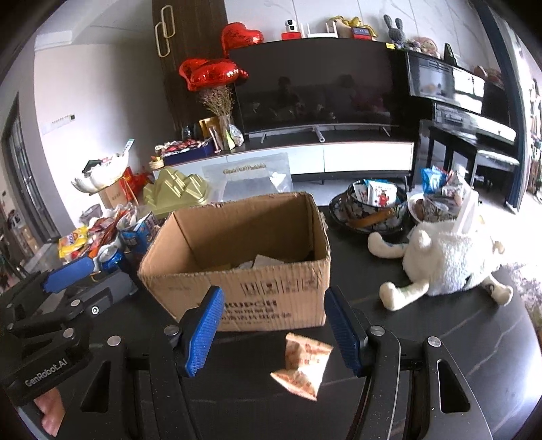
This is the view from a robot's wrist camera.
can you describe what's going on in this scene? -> a gripper with black and blue fingers is reaching over a dark tabletop with an open cardboard box and a small packet on it. a white plush toy lies off to the right, and there's a pile of assorted items on the left. behind them are dark glossy furniture and shelves with various knick-knacks.
I'd like to know which is nearer the camera: the orange-and-white snack packet located at <301, 366> or pixel <191, 131>. -> I'd say the orange-and-white snack packet located at <301, 366>.
For this image, is the camera closer to pixel <265, 63> or not, when compared with the white plush toy located at <447, 261>? -> no
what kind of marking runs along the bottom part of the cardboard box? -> there are rows of small dark printed marks along its lower side.
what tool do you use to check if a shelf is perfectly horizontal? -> a spirit level
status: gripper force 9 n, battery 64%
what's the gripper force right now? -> 9 n
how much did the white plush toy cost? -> can't tell from the photo
